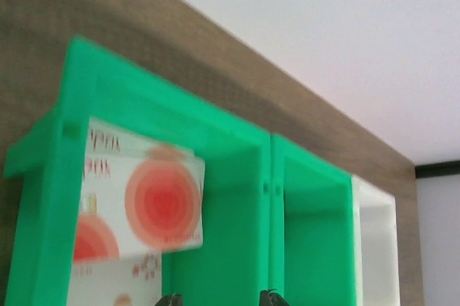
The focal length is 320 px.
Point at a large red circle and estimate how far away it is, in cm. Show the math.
Pixel: (161, 194)
Edges: (163, 160), (163, 249)
Size in the image = 249 - 160 = 89 px
True size: about 5.2 cm
Depth = focal length * true size / size in the image = 320 * 5.2 / 89 = 18.7 cm
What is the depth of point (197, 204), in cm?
20.3
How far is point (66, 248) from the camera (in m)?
0.104
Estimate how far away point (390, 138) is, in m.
0.596
